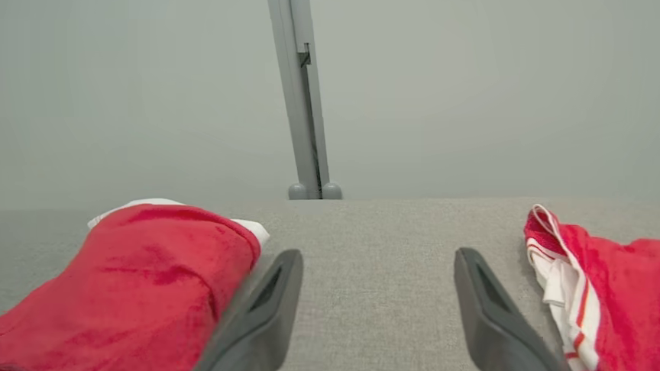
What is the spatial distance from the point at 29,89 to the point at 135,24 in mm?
274

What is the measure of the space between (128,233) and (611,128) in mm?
821

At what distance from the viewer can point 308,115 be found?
79.9 cm

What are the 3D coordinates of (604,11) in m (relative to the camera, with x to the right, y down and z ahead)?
(0.482, -0.310, 0.642)

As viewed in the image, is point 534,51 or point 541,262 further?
point 534,51

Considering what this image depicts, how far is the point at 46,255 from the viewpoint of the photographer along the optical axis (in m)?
0.426

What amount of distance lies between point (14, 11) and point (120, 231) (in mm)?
761

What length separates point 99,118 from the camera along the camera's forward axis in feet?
2.746

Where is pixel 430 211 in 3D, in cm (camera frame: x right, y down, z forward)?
(10.9, 2.7, 40.2)

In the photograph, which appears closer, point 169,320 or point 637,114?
point 169,320

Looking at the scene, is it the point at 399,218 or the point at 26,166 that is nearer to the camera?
the point at 399,218

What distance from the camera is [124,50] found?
78.6 cm

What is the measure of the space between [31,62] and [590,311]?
1.004m

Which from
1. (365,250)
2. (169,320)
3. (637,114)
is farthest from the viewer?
(637,114)

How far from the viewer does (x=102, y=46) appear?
2.584ft

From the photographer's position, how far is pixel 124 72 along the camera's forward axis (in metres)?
0.798

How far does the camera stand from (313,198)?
841 mm

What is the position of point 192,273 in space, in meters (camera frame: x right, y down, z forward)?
(-0.086, 0.056, 0.243)

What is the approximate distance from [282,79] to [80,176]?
19.78 inches

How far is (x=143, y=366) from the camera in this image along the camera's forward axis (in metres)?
0.197

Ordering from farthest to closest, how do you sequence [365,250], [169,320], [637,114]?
[637,114] → [365,250] → [169,320]

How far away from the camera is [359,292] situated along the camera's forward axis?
27.7 centimetres

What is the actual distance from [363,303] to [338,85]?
563 millimetres
